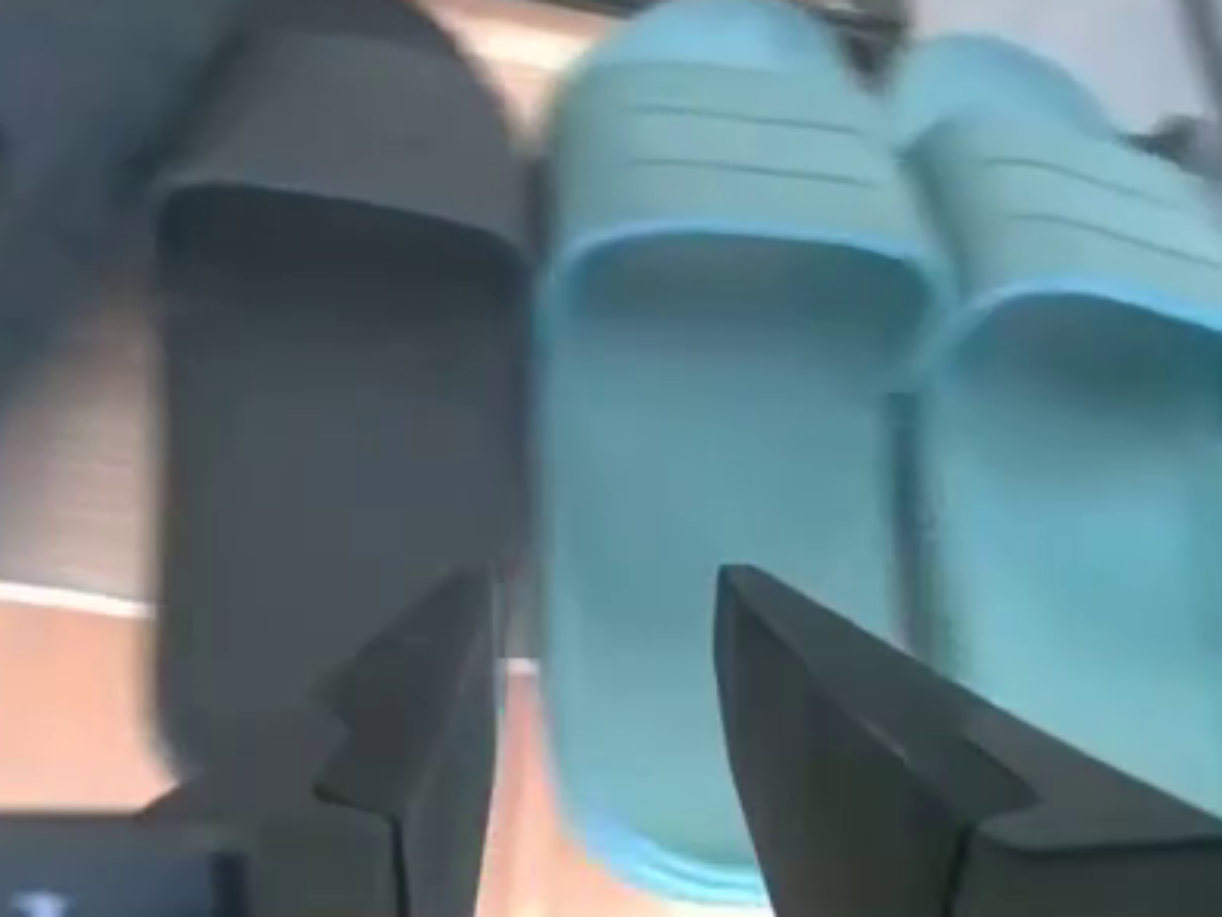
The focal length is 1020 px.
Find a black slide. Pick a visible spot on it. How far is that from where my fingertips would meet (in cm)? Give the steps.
Where the fingertips would meet: at (603, 644), depth ≈ 10.9 cm
Black slide: at (322, 304), depth ≈ 25.3 cm
Forward = object depth - fingertip depth = 25.3 - 10.9 = 14.4 cm
Right of the fingertips ≈ -5.6 cm
Down from the fingertips ≈ -6.0 cm
Distance = sqrt(forward^2 + right^2 + down^2) = sqrt(14.4^2 + (-5.6)^2 + (-6.0)^2) = 16.6 cm
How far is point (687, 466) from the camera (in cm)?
23.9
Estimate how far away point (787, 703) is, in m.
0.087
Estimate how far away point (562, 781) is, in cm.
21.0
